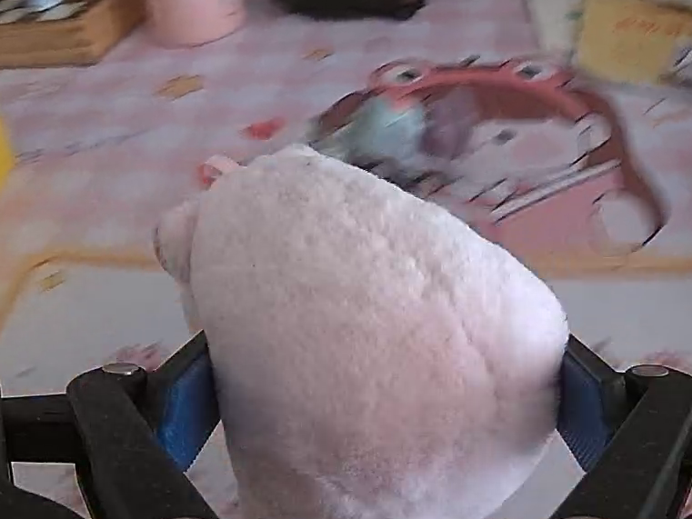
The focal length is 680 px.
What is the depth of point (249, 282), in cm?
12.1
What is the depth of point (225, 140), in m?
0.427
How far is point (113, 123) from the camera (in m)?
0.458
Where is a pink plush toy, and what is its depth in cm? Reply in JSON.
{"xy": [385, 350], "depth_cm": 11.0}
